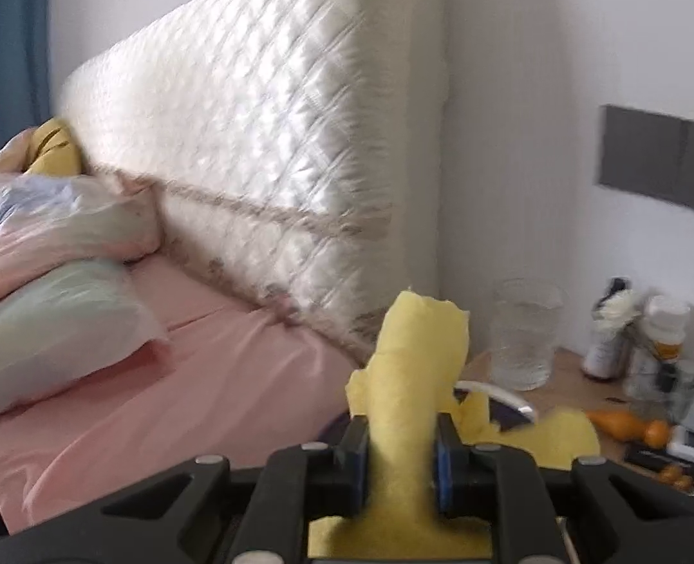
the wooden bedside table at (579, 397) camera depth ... 45 cm.
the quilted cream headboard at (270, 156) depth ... 60 cm.
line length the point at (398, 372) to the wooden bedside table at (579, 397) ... 39 cm.
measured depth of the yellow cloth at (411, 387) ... 14 cm.
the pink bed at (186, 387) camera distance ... 51 cm.
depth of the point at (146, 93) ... 86 cm.
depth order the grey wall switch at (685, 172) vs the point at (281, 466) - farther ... The grey wall switch at (685, 172).
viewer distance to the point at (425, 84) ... 51 cm.
